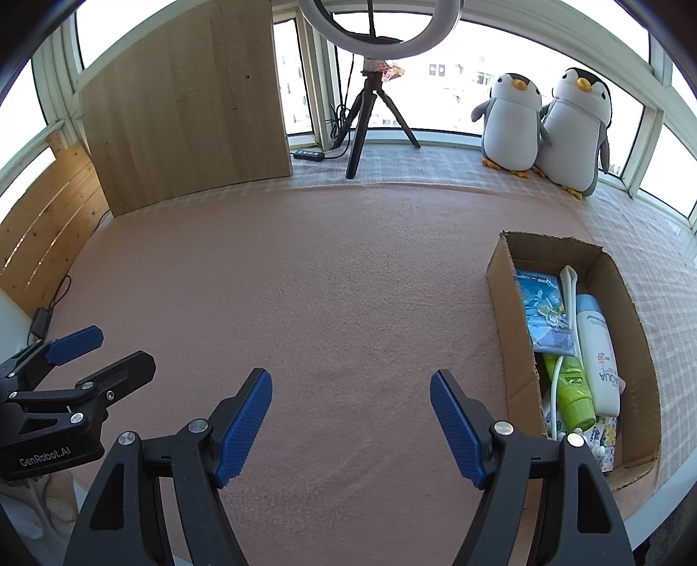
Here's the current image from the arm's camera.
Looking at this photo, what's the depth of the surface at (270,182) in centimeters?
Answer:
Approximately 44.4 centimeters
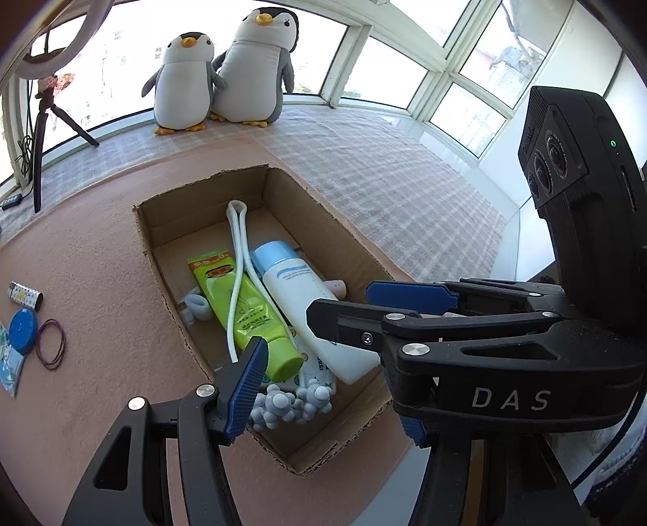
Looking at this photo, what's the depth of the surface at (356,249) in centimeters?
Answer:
Approximately 23.9 centimeters
